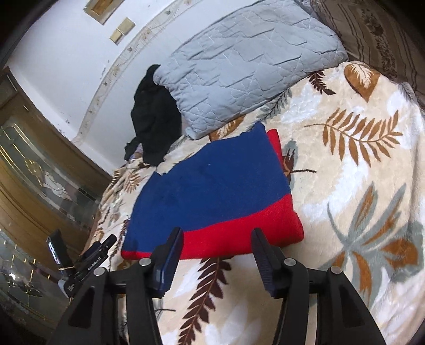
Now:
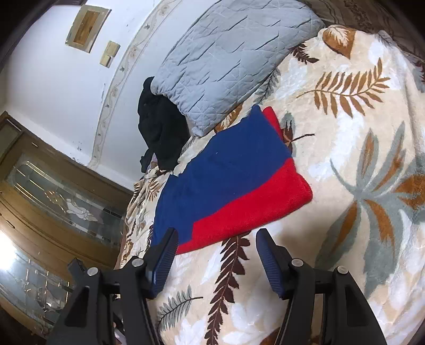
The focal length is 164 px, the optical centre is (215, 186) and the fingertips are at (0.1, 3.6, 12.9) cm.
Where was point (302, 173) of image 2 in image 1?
[297, 210]
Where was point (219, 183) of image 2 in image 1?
[207, 197]
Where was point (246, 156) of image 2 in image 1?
[241, 177]
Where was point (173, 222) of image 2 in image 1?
[150, 224]
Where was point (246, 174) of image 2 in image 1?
[239, 197]
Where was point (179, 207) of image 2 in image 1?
[159, 210]
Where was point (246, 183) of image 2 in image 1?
[237, 207]
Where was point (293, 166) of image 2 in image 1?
[290, 202]
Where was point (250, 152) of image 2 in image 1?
[246, 174]
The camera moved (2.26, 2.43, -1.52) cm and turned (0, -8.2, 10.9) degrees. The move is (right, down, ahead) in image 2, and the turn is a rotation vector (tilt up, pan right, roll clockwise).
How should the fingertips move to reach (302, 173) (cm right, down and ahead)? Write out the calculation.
Same point in image 1: (297, 210)
Lens distortion: large, but it has little effect on this depth
Without the rotation = (297, 210) rotated by (0, 8.2, -10.9) degrees = (332, 192)
Shift in x = 332 - 302 = 30 px
Pixels from centre = 332 - 215 = 117 px
Depth = (focal length * move right - pixels from centre * move ahead) / shift = (164 * 2.26 - 117 * (-1.52)) / 30 = (370.64 - (-177.84)) / 30 = 548.48 / 30 = 18.3 cm
Right of the camera ~ 10.8 cm
Down from the camera ~ -1.7 cm
From the fingertips = (right, down, depth) - fingertips = (10.8, -1.7, 18.3) - (0.1, 3.6, 12.9) = (10.7, -5.3, 5.4) cm
Is that point where the fingertips would close? no
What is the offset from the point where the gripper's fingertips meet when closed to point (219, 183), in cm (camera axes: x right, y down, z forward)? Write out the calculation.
Same point in image 1: (207, 197)
Lens distortion: small
Without the rotation = (207, 197) rotated by (0, 8.2, -10.9) degrees = (233, 196)
Shift in x = 233 - 219 = 14 px
Pixels from centre = 233 - 215 = 18 px
Depth = (focal length * move right - pixels from centre * move ahead) / shift = (164 * 2.26 - 18 * (-1.52)) / 14 = (370.64 - (-27.36)) / 14 = 398 / 14 = 28.4 cm
Right of the camera = (x - centre x) * depth / focal length = (219 - 215) * 28.4 / 164 = 0.7 cm
Down from the camera = (y - centre y) * depth / focal length = (183 - 186) * 28.4 / 164 = -0.5 cm
From the fingertips = (right, down, depth) - fingertips = (0.7, -0.5, 28.4) - (0.1, 3.6, 12.9) = (0.6, -4.1, 15.5) cm
Is that point where the fingertips would close? no
